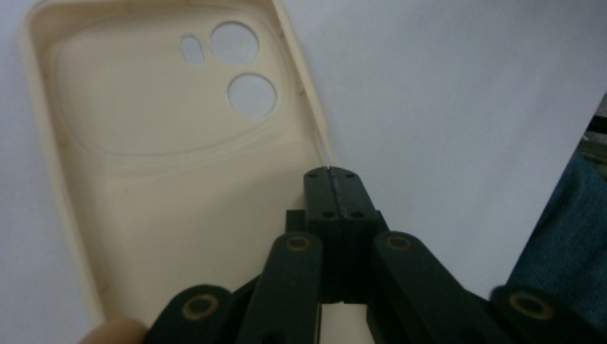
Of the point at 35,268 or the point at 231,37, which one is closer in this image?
the point at 35,268

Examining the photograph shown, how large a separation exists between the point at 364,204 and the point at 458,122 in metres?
0.09

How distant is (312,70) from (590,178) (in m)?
0.21

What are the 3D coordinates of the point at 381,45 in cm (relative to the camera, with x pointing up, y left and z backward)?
(5.6, -3.5, -13.7)

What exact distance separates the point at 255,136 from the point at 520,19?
0.16 metres

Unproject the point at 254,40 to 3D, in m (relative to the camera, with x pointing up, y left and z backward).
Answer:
(0.050, 0.019, -0.119)

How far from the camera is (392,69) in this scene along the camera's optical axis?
136mm

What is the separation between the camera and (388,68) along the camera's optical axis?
136mm

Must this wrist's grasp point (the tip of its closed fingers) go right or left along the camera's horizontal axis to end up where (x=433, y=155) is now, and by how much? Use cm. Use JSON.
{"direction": "right", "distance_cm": 4.7}

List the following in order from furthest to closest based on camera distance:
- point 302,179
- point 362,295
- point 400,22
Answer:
1. point 400,22
2. point 302,179
3. point 362,295

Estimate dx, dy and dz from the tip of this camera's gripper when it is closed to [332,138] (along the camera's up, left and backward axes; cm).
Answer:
(2.1, -0.2, -0.8)

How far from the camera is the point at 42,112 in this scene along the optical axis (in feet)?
0.31

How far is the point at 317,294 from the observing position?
0.178ft

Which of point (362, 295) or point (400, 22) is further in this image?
point (400, 22)

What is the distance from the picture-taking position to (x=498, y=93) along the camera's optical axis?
15.1 centimetres

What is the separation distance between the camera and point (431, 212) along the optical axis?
0.13m

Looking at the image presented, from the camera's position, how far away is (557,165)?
0.15 m

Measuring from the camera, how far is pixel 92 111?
0.325 feet

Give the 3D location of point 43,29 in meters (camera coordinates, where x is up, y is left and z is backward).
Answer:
(0.046, 0.083, -0.099)

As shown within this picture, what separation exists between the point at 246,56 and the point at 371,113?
0.06 m

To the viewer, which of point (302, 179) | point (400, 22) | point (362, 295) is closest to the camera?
point (362, 295)

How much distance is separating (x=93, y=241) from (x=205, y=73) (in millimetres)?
65

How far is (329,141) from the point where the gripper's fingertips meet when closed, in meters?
0.02

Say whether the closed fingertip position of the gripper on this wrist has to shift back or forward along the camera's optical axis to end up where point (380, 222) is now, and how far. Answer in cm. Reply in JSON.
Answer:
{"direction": "back", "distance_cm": 3.8}

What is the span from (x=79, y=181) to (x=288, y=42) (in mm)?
85

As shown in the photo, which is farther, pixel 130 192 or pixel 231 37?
pixel 231 37

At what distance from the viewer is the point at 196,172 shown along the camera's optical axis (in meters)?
0.09
